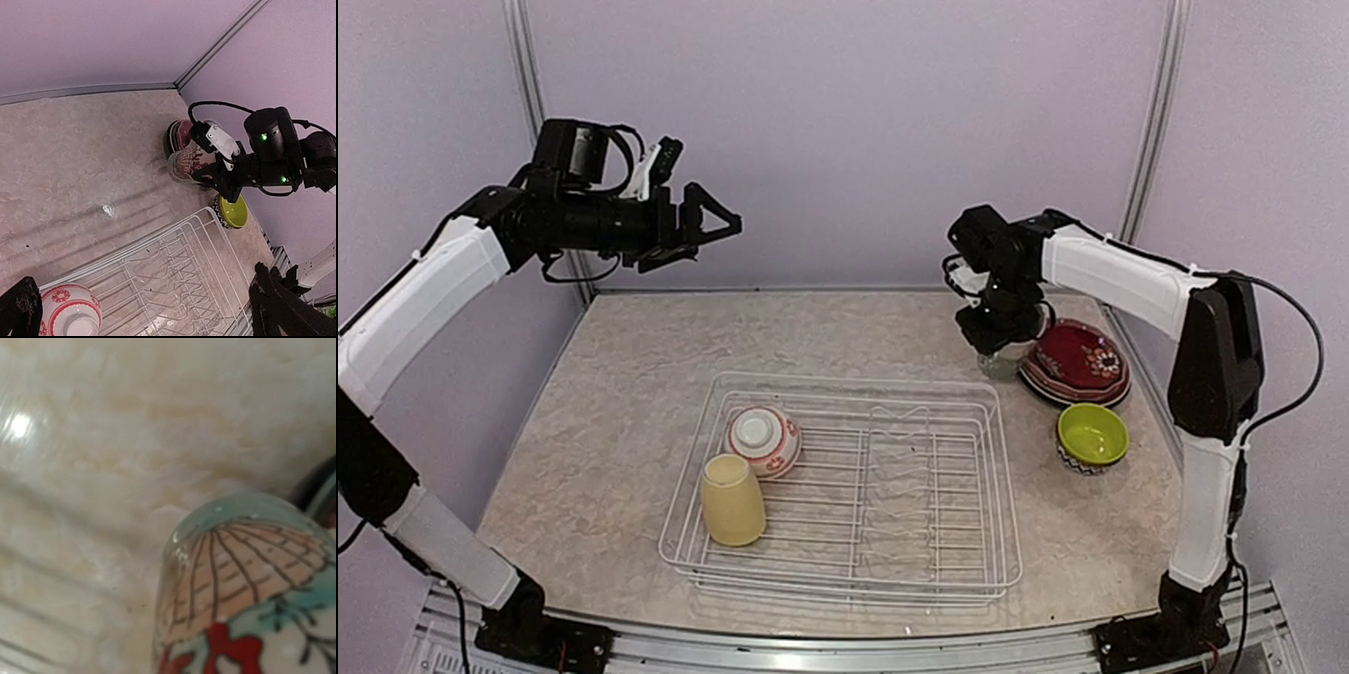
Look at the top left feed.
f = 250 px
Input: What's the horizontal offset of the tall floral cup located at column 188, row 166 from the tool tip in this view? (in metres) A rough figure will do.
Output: 0.10 m right
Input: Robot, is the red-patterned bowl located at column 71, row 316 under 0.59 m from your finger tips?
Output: yes
